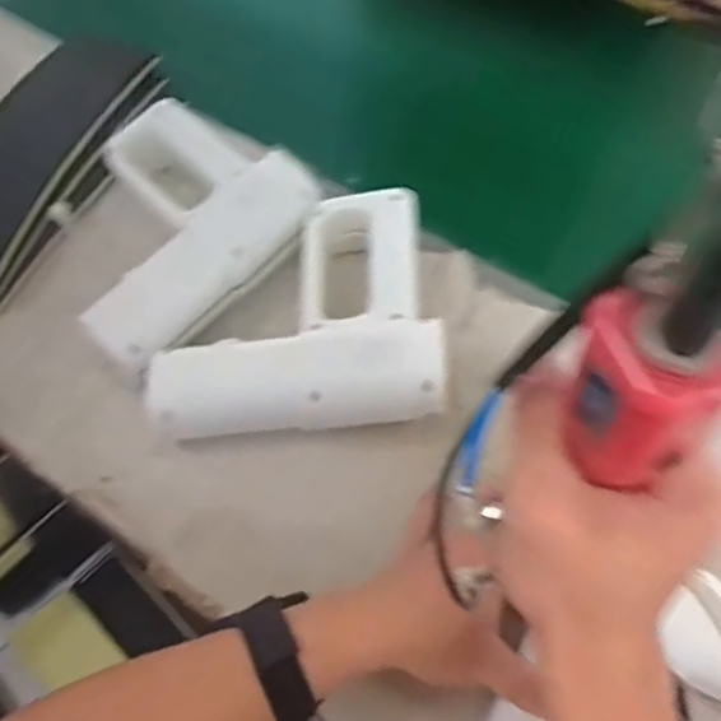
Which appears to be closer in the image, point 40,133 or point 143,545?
point 143,545

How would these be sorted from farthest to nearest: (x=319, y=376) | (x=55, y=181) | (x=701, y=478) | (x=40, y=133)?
(x=40, y=133), (x=55, y=181), (x=319, y=376), (x=701, y=478)

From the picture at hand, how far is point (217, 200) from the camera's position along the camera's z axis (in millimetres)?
596

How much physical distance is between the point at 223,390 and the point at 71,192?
0.274 metres

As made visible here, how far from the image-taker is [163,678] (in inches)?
15.43

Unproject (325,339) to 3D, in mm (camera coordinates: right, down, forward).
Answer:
(-24, -15, 518)

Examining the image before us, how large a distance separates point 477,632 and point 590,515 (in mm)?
194

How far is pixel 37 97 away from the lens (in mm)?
718

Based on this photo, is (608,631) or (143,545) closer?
(608,631)

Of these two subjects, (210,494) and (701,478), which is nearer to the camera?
(701,478)

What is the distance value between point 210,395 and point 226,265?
0.384 feet

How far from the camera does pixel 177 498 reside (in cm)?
52.8

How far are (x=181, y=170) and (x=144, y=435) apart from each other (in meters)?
0.313

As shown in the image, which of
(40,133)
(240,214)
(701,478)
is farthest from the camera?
(40,133)

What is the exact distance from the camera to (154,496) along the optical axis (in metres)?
0.533

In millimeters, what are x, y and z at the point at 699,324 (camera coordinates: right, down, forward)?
(82, -9, 180)

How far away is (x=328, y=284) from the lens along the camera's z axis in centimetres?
61.7

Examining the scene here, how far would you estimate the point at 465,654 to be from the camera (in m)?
0.419

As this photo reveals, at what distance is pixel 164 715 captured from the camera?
1.274ft

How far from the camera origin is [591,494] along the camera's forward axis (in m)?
0.249

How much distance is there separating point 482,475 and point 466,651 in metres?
0.186

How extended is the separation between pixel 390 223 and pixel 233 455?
0.212m

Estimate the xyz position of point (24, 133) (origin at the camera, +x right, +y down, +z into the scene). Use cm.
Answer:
(-32.1, -21.7, 71.2)
